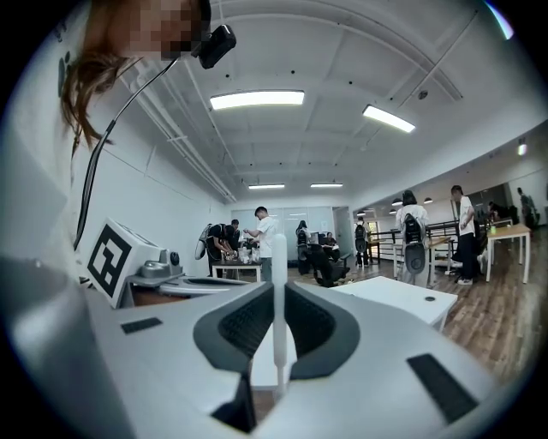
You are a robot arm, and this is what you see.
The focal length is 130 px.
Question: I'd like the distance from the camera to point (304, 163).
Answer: Looks like 441.7 cm.

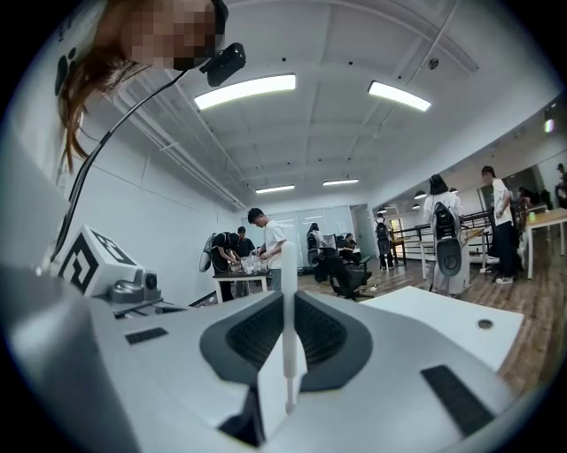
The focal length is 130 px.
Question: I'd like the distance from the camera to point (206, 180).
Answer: Looks like 263.7 cm.

